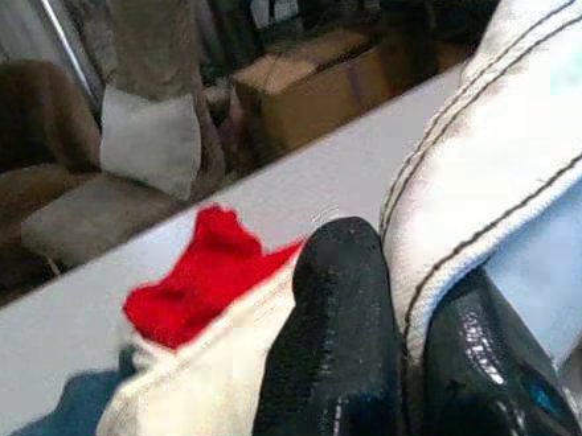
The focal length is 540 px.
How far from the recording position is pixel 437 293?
0.07 metres

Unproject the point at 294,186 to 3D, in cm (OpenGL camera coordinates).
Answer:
(0.5, 3.7, -64.5)

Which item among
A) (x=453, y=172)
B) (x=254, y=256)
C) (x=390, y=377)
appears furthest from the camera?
(x=254, y=256)

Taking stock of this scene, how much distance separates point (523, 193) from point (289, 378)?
0.04m

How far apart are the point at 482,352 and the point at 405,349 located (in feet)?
0.04

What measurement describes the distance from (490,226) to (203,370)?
0.30 meters

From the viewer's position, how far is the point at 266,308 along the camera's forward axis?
375 millimetres

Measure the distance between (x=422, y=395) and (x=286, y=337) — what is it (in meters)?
0.02

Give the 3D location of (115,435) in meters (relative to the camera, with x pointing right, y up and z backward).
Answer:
(-0.103, -0.129, -0.332)

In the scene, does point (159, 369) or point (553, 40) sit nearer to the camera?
point (553, 40)

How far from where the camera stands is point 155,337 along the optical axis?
40.6 cm

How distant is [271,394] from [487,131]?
56 mm

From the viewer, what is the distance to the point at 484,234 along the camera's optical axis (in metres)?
0.07

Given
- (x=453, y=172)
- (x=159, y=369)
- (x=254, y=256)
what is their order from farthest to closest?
(x=254, y=256) → (x=159, y=369) → (x=453, y=172)

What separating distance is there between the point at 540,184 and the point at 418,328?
3.1 centimetres

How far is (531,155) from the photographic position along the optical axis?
8.3 cm

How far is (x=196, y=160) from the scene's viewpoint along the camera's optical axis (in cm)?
128.0

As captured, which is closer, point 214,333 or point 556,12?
point 556,12

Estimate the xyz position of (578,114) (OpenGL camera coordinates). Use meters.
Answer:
(0.051, 0.018, -0.090)

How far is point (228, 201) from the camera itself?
0.67 meters

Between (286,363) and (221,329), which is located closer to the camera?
(286,363)

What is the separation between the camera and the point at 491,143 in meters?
0.09

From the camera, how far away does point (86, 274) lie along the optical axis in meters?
0.62
